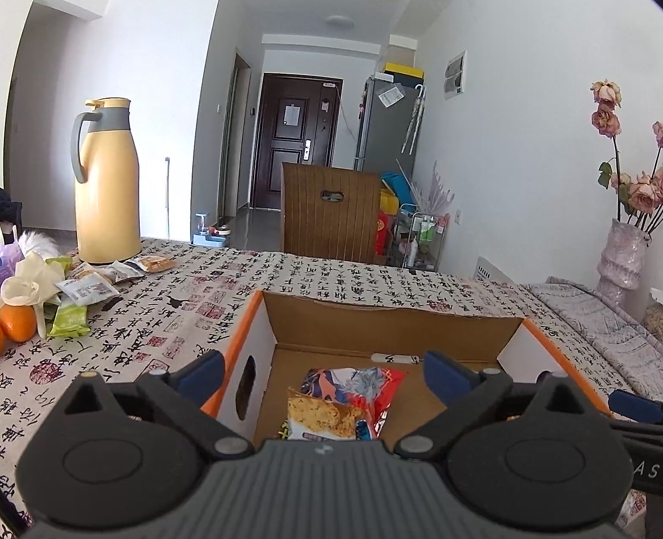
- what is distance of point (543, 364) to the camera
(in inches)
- roughly 11.2 in
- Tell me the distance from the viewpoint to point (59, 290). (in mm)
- roughly 303 mm
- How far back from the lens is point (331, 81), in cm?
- roughly 410.0 cm
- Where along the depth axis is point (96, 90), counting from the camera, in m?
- roughly 2.029 m
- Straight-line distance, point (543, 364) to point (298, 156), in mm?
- roughly 4648 mm
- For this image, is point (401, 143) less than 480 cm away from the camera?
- yep
